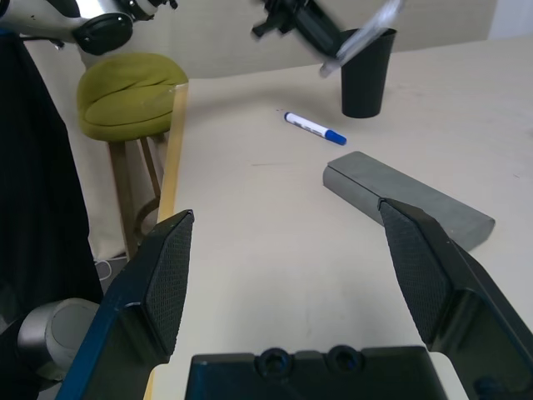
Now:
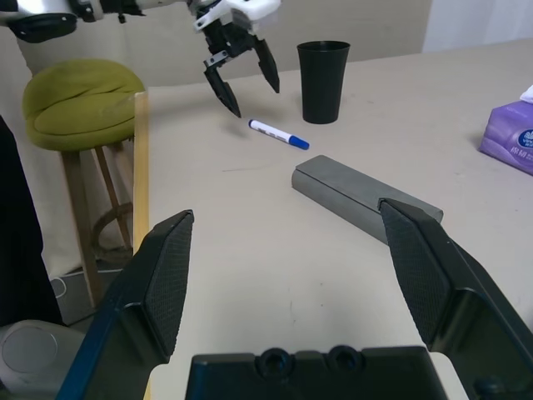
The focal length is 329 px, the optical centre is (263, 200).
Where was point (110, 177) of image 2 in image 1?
[153, 168]
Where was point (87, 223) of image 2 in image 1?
[131, 211]
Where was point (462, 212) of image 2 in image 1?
[517, 221]
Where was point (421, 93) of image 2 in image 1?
[479, 85]
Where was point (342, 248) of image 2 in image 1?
[372, 254]
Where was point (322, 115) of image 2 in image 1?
[363, 108]
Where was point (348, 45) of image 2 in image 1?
[394, 31]
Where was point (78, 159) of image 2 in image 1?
[124, 149]
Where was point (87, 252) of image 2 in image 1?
[129, 238]
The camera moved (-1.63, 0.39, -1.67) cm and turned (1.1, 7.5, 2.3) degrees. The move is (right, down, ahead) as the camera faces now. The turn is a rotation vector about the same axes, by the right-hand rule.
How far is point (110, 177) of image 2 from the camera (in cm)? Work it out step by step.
In image 1: (153, 168)
Lens distortion: small
Without the rotation = (153, 168) rotated by (-1.1, -7.5, -2.3) degrees = (102, 178)
Disparity in x = 102 - 110 = -8 px, too small to triangulate
Depth ≈ 118.5 cm
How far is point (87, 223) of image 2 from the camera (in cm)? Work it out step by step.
In image 1: (131, 211)
Lens distortion: small
Without the rotation = (131, 211) rotated by (-1.1, -7.5, -2.3) degrees = (78, 225)
Disparity in x = 78 - 87 = -9 px, too small to triangulate
Depth ≈ 109.8 cm
